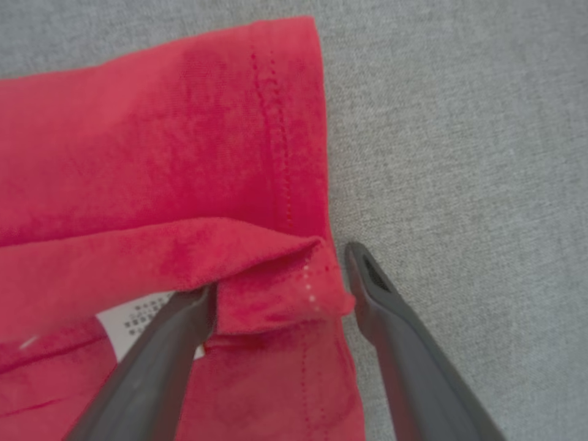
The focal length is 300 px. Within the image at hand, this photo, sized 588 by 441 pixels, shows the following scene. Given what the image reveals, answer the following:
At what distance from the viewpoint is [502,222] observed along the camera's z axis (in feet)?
0.34

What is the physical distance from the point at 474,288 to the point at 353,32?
98 mm

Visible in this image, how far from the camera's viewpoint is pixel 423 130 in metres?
0.10

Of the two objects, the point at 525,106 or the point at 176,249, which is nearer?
the point at 176,249

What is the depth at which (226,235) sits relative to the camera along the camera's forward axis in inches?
3.28

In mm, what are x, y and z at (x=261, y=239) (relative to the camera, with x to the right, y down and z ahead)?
(-9, 5, 84)

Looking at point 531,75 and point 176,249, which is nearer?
point 176,249

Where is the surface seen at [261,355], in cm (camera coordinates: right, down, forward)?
(-1.1, 4.4, 9.5)

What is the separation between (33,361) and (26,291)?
0.03 metres

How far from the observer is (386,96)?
10.3 centimetres

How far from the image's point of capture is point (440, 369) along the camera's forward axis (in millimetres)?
60

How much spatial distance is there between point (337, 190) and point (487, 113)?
6.0cm

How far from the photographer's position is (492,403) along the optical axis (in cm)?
10.5

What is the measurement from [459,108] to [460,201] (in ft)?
0.10

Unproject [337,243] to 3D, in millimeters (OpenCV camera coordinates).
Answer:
(15, 8, 100)

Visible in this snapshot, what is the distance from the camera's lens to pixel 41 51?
0.10 m

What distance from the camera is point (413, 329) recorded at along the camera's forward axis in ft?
0.22

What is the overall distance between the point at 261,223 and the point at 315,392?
0.191 ft

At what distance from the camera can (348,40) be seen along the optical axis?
103 mm

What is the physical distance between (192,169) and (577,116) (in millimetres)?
137
